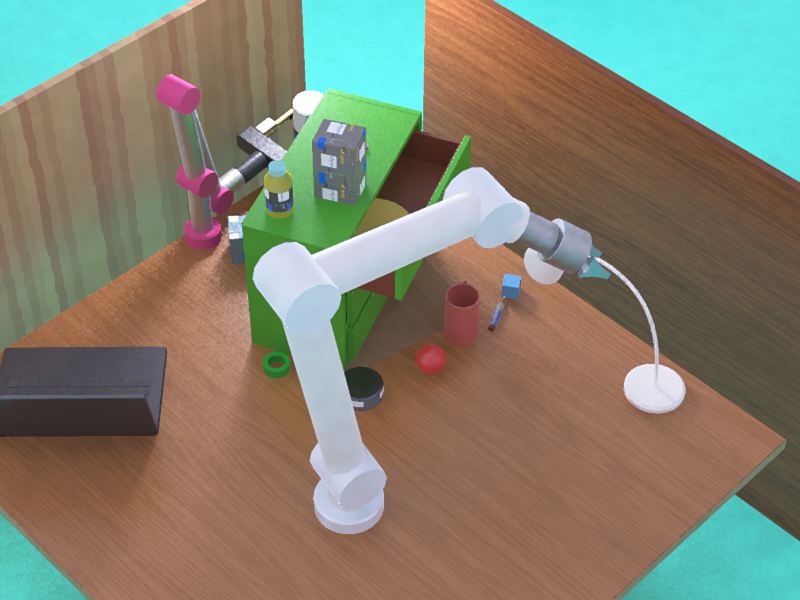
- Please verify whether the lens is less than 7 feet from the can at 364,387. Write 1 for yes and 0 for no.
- 0
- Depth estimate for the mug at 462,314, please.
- Looks like 10.4 feet.
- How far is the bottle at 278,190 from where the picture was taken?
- It's about 9.7 feet away.
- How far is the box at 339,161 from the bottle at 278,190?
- roughly 0.4 feet
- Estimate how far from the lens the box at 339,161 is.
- Somewhere near 9.7 feet.
